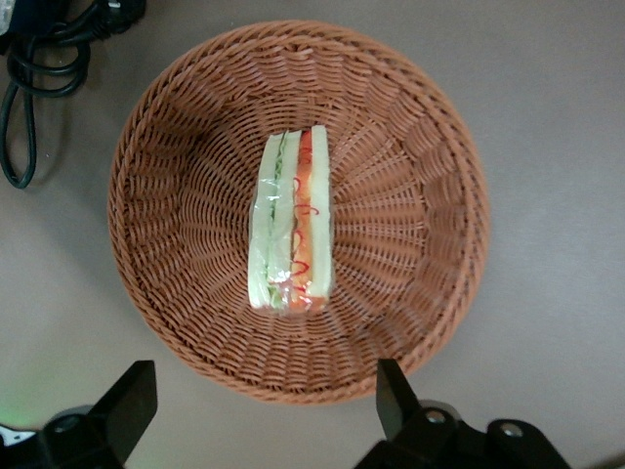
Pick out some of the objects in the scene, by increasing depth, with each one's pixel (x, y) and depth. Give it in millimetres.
1. wrapped sandwich: [290, 270], 219 mm
2. brown wicker basket: [412, 221], 306 mm
3. black power cable: [103, 19], 313 mm

